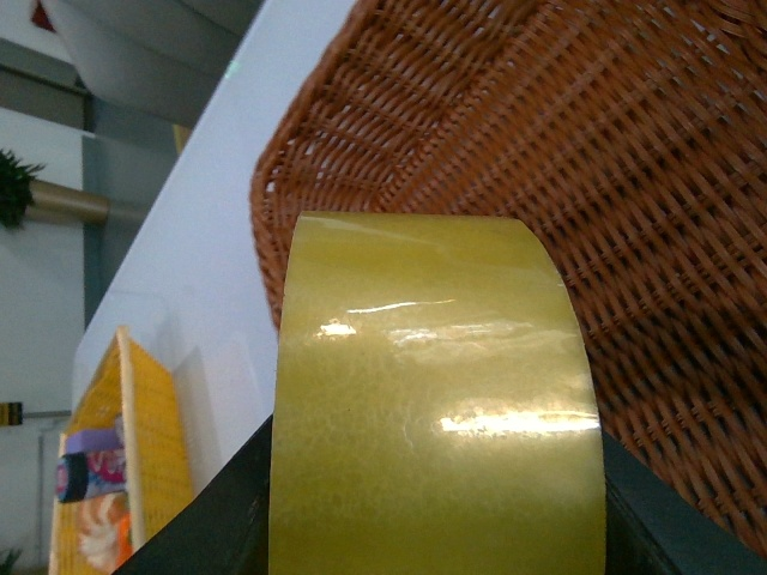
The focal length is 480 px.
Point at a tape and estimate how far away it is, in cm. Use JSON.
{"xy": [438, 440], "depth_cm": 6.9}
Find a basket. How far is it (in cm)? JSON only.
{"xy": [597, 122], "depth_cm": 18.8}
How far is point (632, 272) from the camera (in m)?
0.17
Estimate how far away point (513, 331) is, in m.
0.08
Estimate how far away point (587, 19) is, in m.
0.19
